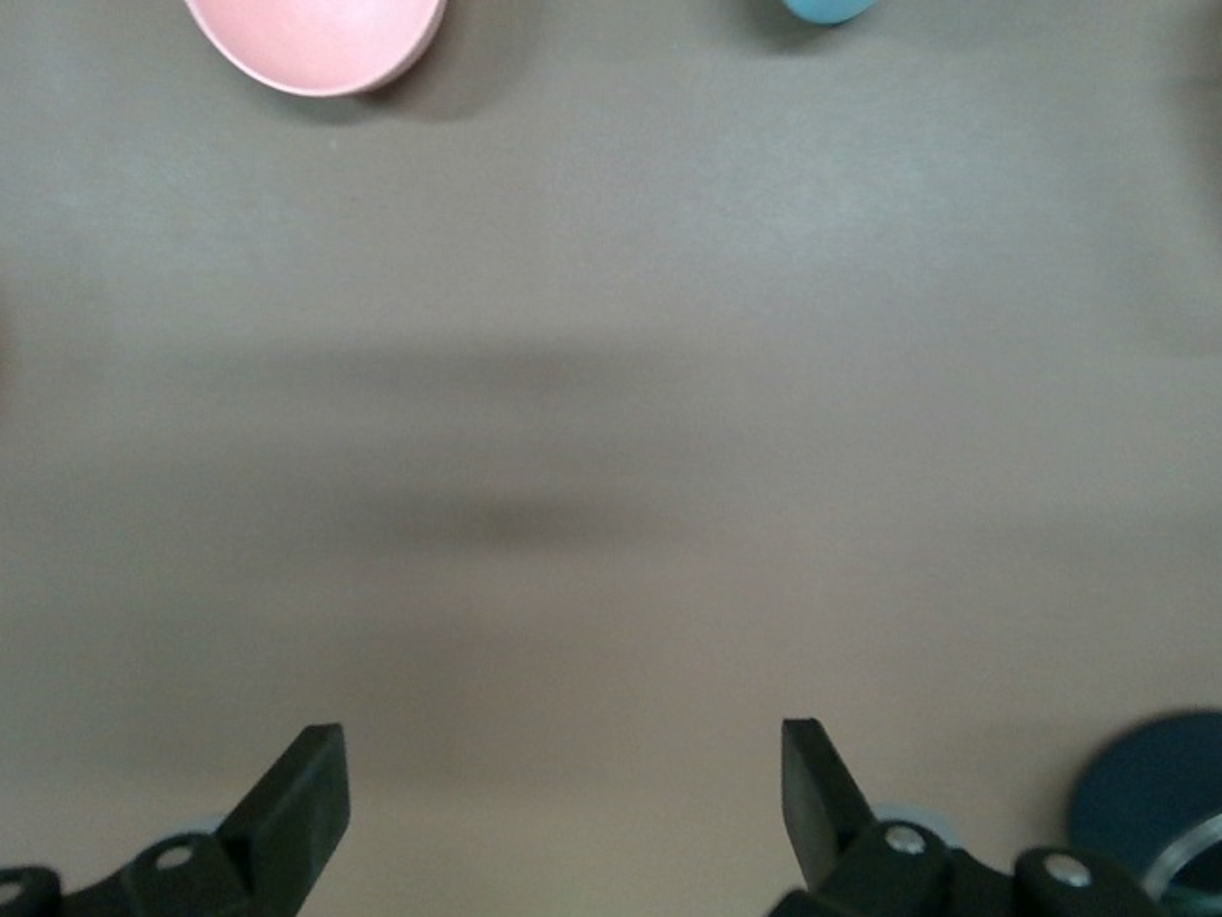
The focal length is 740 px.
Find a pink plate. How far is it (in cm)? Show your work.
Location: (298, 46)
Endpoints: (218, 48), (424, 48)
Apparent span = 424 − 218 = 206 px
Actual span ≈ 9.9 cm
Depth = focal length × actual span / apparent span = 740 × 9.9 / 206 = 35.6 cm
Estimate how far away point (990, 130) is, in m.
0.39
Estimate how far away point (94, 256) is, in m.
0.44
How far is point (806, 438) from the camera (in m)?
0.43
